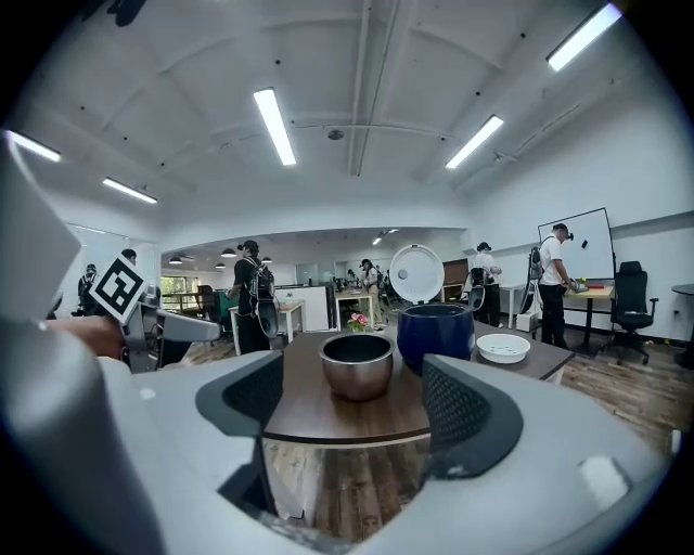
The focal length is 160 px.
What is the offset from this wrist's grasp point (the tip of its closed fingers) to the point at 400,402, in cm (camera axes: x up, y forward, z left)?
(-28.8, 25.7, -14.0)

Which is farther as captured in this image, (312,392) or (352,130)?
(352,130)

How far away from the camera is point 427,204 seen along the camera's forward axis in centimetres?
335.1

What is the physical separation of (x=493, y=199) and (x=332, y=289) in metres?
3.860

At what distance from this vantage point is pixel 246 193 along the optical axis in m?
3.059

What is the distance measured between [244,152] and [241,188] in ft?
2.938

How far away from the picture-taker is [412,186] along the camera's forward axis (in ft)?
10.971

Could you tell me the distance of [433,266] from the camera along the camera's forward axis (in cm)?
72.1

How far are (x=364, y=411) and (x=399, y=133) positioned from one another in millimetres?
3339

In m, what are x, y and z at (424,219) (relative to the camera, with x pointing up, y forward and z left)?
(1.232, 3.337, -1.625)

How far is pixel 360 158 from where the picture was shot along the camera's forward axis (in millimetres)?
2771

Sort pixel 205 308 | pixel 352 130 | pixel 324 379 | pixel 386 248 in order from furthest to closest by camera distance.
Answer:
pixel 386 248 → pixel 205 308 → pixel 352 130 → pixel 324 379

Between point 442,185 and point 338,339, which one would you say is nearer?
point 338,339

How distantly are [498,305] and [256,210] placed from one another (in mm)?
5095

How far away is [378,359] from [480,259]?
300.2 centimetres

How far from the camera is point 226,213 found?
3033 millimetres

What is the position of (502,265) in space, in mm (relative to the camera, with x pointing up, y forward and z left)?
(210, 2643, -3104)

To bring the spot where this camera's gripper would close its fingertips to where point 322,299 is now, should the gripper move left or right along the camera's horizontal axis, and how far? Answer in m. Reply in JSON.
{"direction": "left", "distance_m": 0.538}

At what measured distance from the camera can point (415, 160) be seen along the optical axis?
280.6cm

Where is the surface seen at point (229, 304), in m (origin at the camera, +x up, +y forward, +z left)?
(-0.605, 2.958, 2.548)

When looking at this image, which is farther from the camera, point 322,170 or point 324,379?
point 322,170

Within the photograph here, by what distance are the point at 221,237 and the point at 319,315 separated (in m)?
2.786

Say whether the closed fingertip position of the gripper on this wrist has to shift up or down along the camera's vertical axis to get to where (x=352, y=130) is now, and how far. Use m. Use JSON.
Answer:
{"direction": "up", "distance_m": 2.317}

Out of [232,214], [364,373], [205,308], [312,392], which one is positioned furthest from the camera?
[232,214]

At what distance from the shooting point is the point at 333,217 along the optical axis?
3246 mm

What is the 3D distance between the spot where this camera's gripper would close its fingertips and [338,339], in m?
0.485

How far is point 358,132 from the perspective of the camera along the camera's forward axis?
212.7 centimetres
